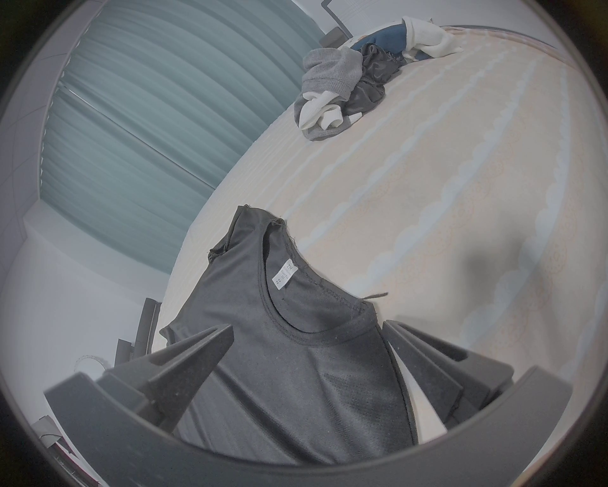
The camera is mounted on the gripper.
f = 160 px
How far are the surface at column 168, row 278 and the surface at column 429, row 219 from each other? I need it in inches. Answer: 115.9
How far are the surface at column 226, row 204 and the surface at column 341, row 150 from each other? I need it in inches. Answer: 18.7
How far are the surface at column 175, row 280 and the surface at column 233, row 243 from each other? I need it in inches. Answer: 26.5
